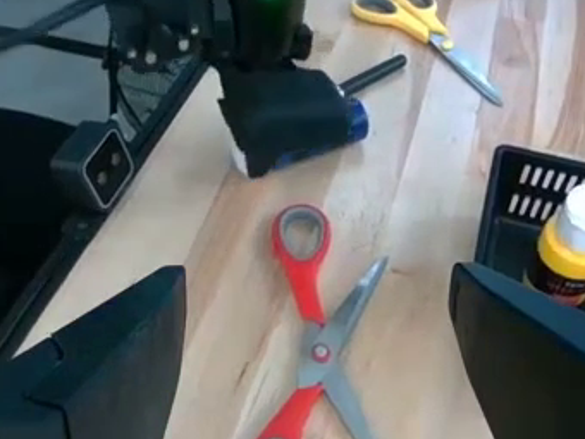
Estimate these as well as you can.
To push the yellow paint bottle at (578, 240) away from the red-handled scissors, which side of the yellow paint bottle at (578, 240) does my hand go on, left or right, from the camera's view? Left.
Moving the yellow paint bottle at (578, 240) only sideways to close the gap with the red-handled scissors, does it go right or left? Left.
